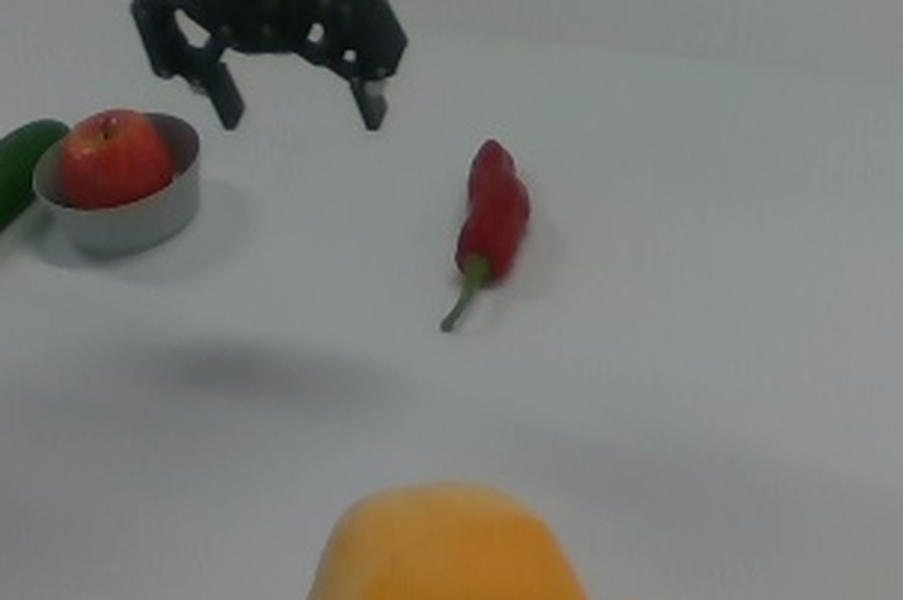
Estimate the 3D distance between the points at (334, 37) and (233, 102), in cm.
9.9
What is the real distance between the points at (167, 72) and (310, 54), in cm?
10.0
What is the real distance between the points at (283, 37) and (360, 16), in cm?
4.8
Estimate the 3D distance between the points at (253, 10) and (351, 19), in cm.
5.7
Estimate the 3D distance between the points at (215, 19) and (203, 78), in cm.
5.1
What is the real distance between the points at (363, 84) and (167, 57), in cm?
11.6
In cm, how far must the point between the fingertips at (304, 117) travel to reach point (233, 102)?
4.5
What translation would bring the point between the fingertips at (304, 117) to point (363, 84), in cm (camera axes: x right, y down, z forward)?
3.7, -1.8, -4.5
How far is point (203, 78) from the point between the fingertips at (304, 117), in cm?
6.4
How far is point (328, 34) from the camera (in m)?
0.997
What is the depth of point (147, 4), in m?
1.004
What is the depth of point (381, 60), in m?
0.983
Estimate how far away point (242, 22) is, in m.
0.992
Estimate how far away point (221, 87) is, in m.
1.050
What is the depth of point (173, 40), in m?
1.047
